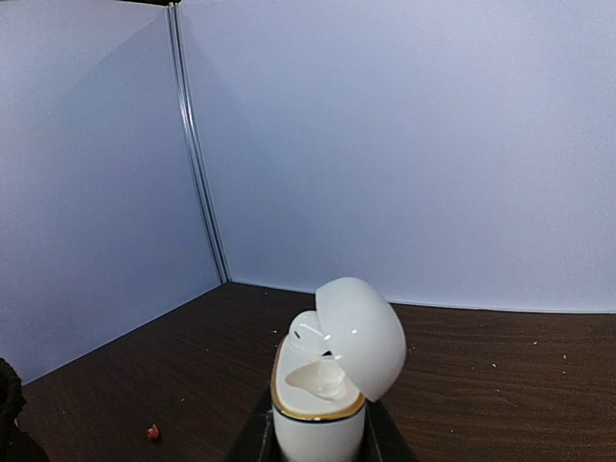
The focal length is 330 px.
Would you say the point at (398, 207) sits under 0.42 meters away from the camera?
No
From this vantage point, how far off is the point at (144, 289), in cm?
Approx. 82 centimeters
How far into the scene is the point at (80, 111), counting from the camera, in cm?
Approx. 66 centimeters
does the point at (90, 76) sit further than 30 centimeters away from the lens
Yes
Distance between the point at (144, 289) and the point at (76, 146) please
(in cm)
Approx. 43 centimeters
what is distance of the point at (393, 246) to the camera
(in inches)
Approx. 26 inches
